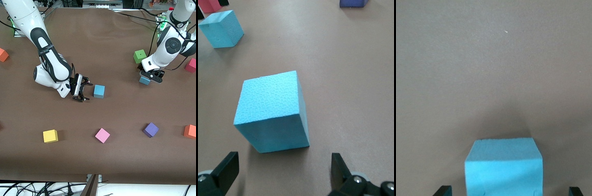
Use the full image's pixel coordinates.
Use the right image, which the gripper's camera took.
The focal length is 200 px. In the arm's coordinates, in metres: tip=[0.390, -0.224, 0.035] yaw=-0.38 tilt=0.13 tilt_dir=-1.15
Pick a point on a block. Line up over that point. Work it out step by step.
Block: at (504, 191)
Going straight down, the gripper lands at: (511, 191)
Gap right in the image ≈ -0.005 m
Gap up in the image ≈ 0.007 m
Image right, in the arm's axes = (cos(yaw), sin(yaw)) = (cos(-0.38), sin(-0.38)) = (0.929, -0.371)
Image up, in the arm's axes = (-sin(yaw), cos(yaw)) = (0.371, 0.929)
Move = gap right * image right + gap up * image up = -0.005 * (0.929, -0.371) + 0.007 * (0.371, 0.929) = (-0.002, 0.008) m
Target = tip + move = (0.390, -0.224) + (-0.002, 0.008) = (0.388, -0.216) m
Length of the move = sqrt((-0.002)^2 + 0.008^2) = 0.008 m
Lined up before the move (within 0.02 m)? 0.008 < 0.02, so yes
